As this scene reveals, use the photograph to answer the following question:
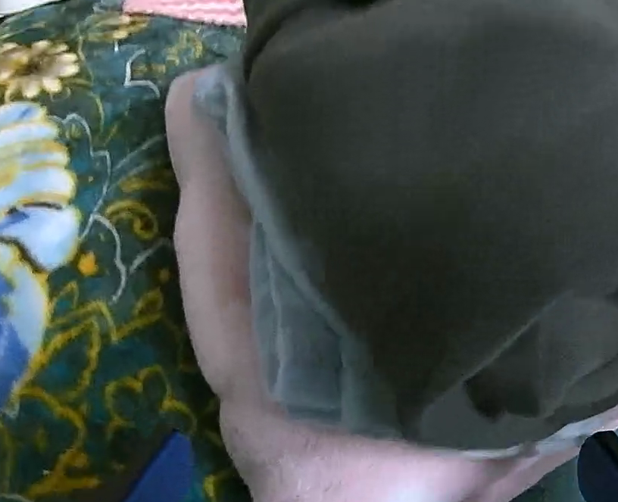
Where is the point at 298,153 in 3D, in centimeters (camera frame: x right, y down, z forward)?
(-0.2, -2.0, 9.6)

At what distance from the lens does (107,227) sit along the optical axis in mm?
200

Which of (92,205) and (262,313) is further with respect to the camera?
(92,205)

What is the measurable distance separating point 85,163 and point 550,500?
274 mm

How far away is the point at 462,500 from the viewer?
0.106m

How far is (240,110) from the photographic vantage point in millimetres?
129

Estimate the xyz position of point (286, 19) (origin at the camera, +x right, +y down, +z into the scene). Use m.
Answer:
(-0.008, -0.064, 0.117)

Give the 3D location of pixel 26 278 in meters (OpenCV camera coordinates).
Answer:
(-0.120, 0.008, 0.171)

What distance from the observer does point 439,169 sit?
0.226ft

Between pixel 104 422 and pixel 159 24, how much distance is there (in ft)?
1.062

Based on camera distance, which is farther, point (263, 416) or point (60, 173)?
point (60, 173)

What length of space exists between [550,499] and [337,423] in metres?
0.128

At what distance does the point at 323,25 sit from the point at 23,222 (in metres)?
0.164

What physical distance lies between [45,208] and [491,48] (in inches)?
7.97

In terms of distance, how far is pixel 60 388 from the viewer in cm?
14.6

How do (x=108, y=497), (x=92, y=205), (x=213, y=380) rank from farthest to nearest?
1. (x=92, y=205)
2. (x=213, y=380)
3. (x=108, y=497)

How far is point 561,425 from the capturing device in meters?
0.101

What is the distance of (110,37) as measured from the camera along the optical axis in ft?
1.039

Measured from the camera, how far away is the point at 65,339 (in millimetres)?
159

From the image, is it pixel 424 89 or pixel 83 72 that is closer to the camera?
pixel 424 89

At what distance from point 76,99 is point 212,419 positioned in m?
0.218

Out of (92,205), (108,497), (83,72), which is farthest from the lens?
(83,72)

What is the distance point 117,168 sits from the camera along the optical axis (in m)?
0.227
